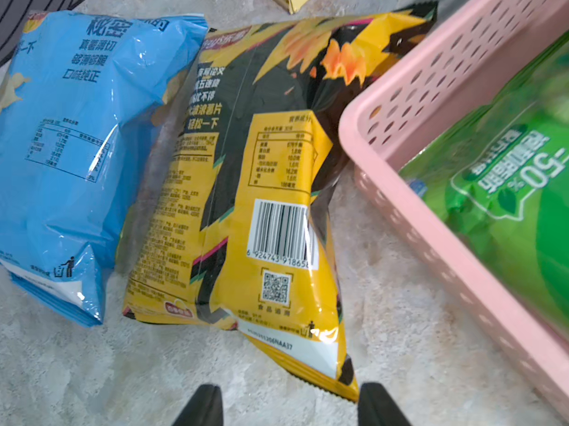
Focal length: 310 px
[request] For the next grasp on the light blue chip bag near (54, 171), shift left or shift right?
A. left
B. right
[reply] A.
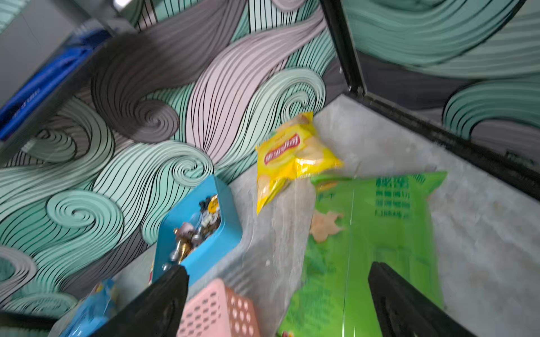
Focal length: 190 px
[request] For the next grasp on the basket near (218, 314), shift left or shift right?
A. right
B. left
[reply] B.
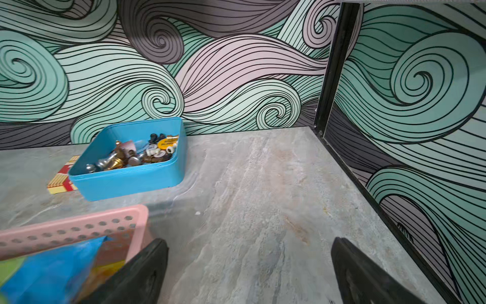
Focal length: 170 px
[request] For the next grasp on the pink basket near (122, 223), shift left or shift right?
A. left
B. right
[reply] A.
